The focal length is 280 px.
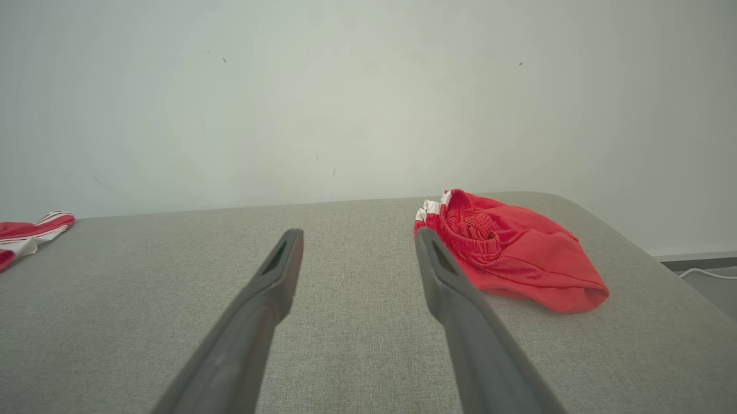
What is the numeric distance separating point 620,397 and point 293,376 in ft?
0.770

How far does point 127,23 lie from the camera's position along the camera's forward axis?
501 millimetres

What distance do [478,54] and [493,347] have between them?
573 millimetres

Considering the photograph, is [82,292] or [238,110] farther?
[238,110]

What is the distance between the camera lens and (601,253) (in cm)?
32.8

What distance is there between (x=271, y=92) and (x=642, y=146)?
0.775 metres

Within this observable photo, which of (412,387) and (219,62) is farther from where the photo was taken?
(219,62)

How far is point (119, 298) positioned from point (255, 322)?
327mm

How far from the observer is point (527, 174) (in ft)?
1.990

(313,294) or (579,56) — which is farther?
(579,56)

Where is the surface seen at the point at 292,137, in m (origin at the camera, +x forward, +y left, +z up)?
(0.585, 0.154, 0.141)

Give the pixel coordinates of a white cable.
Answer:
(722, 277)

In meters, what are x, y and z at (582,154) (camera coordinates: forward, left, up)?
(0.584, -0.456, 0.108)

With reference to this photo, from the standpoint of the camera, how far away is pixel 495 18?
485 mm

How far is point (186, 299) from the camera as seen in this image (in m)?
0.281

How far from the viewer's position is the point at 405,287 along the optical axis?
280 mm

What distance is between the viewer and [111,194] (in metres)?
0.652

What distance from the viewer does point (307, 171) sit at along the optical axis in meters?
0.616
